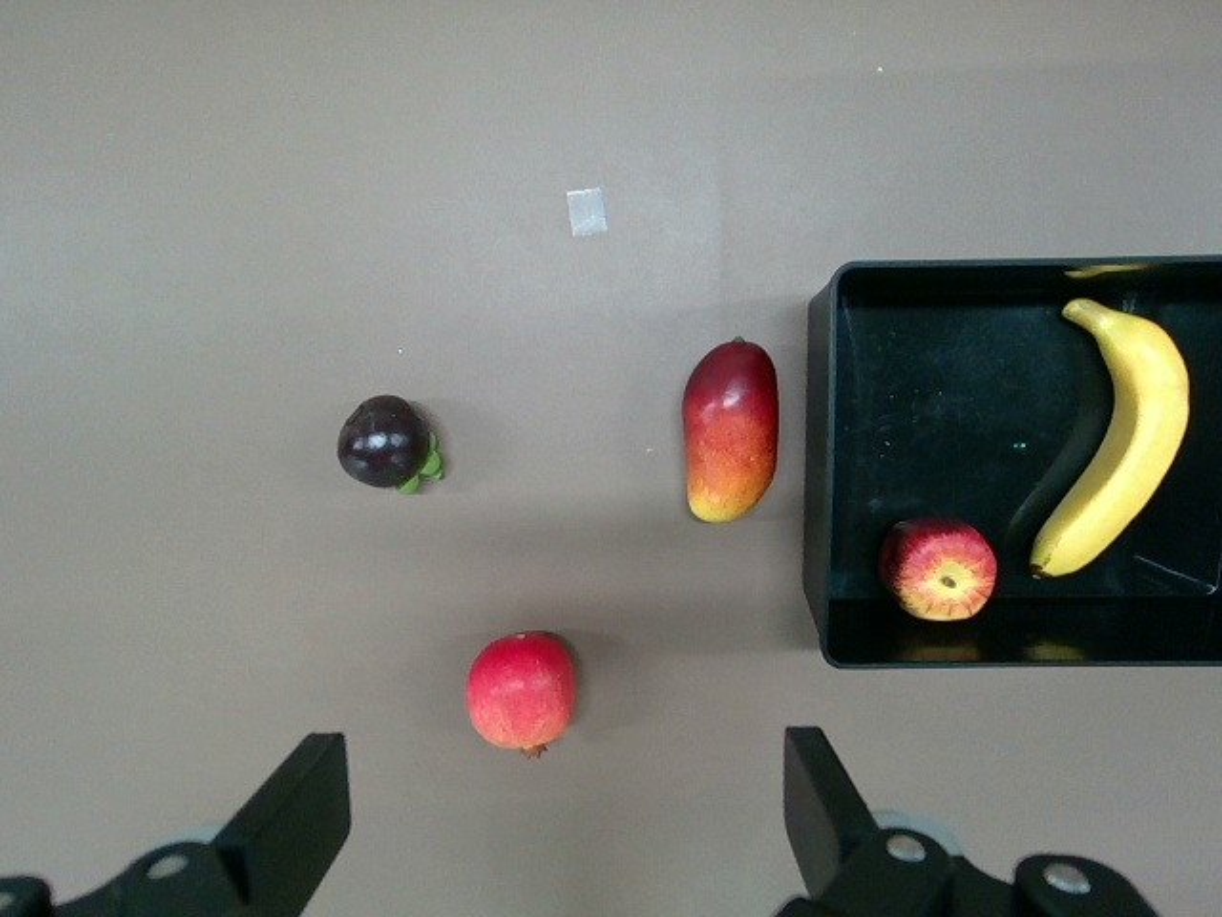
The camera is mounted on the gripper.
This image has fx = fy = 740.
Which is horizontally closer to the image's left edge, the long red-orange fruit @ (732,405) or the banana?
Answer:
The long red-orange fruit.
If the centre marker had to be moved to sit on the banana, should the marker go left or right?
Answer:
Right.
